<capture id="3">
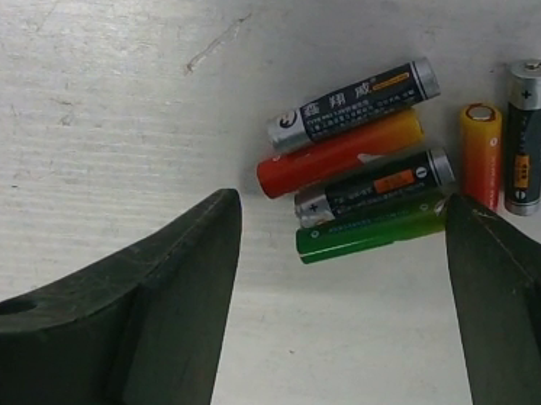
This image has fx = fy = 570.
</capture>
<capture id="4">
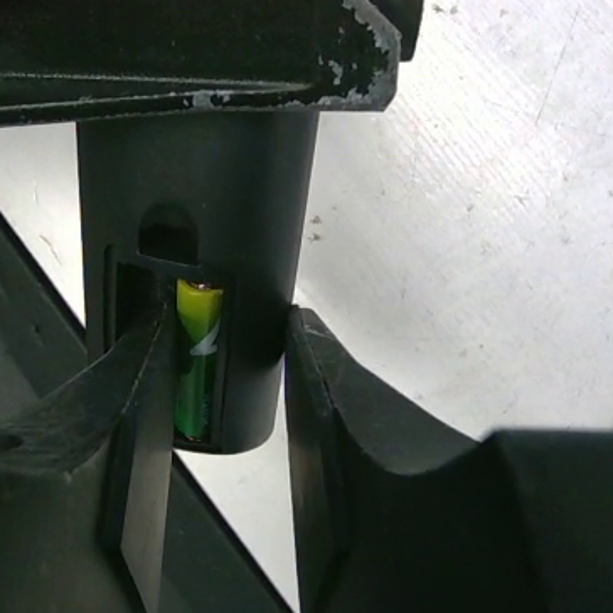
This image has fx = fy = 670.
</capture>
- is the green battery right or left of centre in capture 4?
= left
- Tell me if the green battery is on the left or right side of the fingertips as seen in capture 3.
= right
